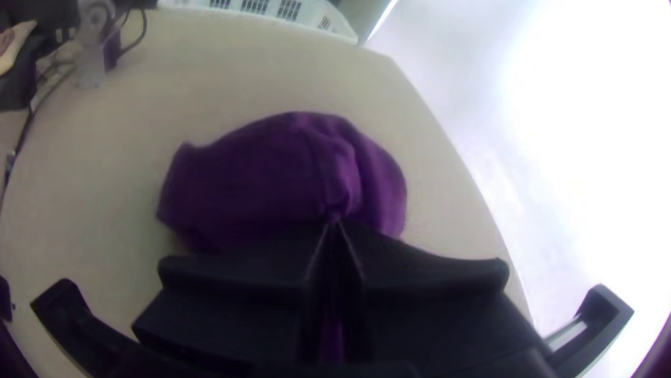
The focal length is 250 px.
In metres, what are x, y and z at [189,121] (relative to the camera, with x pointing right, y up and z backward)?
(-0.171, 0.075, -0.244)

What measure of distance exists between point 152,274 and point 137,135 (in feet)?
0.50

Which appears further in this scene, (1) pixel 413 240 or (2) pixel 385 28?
(2) pixel 385 28

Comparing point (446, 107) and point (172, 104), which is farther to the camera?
point (446, 107)

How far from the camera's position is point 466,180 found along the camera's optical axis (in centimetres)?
44.2

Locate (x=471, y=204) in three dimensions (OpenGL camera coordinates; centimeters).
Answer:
(24.8, -3.4, -40.4)

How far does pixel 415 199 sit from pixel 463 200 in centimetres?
12.8

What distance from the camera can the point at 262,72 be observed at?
0.35m

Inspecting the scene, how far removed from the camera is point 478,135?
0.55 m

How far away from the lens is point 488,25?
0.47 meters

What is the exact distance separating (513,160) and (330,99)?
17.63 inches

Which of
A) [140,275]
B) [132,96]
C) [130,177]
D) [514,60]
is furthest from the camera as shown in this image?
[514,60]

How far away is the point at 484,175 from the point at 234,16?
28.36 inches

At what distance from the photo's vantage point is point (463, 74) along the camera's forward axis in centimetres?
57.3

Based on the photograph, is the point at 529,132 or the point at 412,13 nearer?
the point at 529,132

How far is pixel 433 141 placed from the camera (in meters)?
0.46

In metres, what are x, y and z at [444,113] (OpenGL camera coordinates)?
(0.321, 0.214, -0.645)

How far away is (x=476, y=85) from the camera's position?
542mm

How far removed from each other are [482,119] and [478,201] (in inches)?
9.97

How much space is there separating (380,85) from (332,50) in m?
0.14

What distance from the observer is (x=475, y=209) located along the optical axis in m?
0.40

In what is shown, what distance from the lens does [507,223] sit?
48.1 cm

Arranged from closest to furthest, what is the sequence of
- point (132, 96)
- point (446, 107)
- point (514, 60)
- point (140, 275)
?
point (140, 275) → point (132, 96) → point (514, 60) → point (446, 107)
